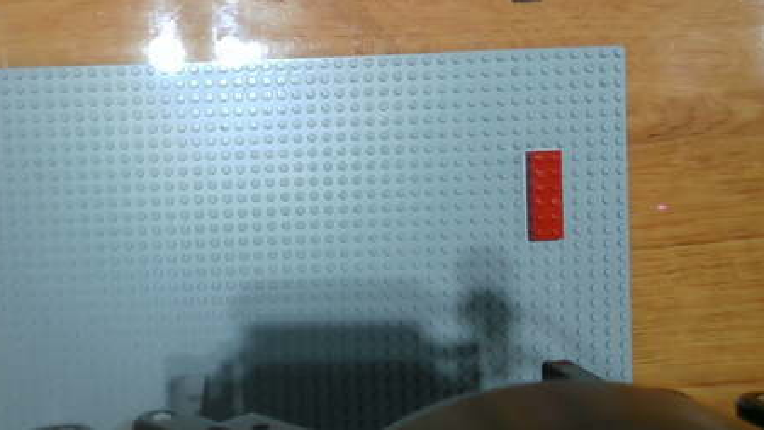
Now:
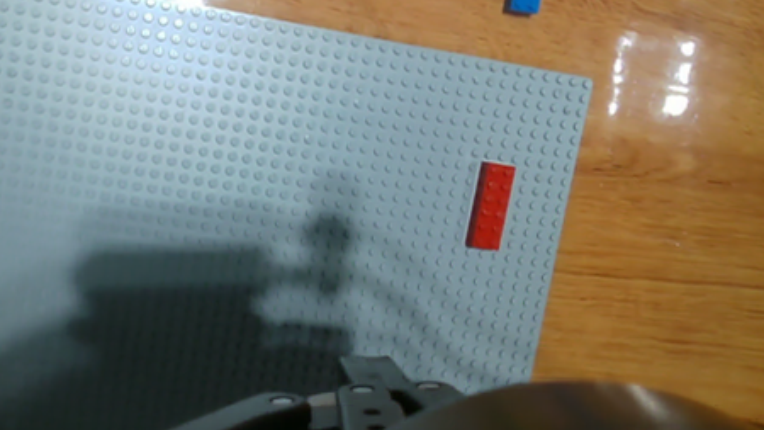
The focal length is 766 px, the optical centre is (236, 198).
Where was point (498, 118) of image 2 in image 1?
[532, 105]
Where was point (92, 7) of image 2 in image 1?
[113, 87]
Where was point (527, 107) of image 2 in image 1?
[560, 89]
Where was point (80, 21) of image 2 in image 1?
[104, 101]
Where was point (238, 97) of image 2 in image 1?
[265, 140]
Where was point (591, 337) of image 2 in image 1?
[690, 311]
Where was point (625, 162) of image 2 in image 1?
[682, 121]
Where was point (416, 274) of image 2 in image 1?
[482, 279]
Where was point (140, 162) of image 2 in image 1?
[183, 220]
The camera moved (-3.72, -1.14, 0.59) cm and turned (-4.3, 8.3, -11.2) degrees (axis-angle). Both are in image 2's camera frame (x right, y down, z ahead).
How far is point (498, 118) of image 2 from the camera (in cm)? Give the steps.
Match in image 1: (532, 105)
Lens distortion: small
Corrected for the turn = (532, 105) rotated by (4.3, -8.3, 11.2) degrees = (430, 99)
Shift in x = 430 - 498 = -68 px
Pixels from centre = 430 - 236 = 194 px
Depth = (focal length * move right - pixels from centre * move ahead) / shift = (766 * (-3.72) - 194 * 0.59) / (-68) = (-2849.52 - 114.46) / (-68) = -2963.98 / (-68) = 43.6 cm
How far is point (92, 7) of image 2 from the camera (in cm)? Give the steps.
Match in image 1: (113, 87)
Lens distortion: small
Corrected for the turn = (113, 87) rotated by (4.3, -8.3, 11.2) degrees = (25, -11)
Shift in x = 25 - 92 = -67 px
Pixels from centre = 25 - 236 = -211 px
Depth = (focal length * move right - pixels from centre * move ahead) / shift = (766 * (-3.72) - (-211) * 0.59) / (-67) = (-2849.52 - (-124.49)) / (-67) = -2725.03 / (-67) = 40.7 cm
